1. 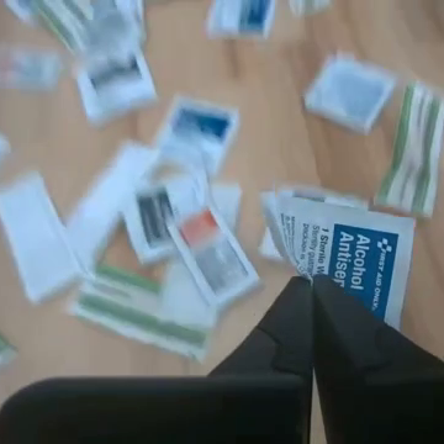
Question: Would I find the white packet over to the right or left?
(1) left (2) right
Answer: 2

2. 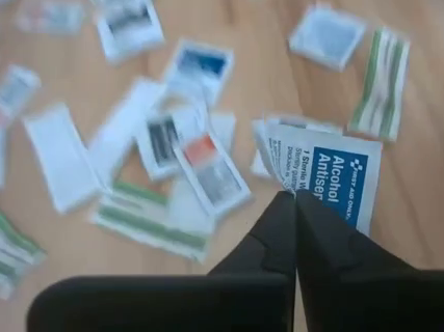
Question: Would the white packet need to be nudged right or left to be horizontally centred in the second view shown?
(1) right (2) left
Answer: 2

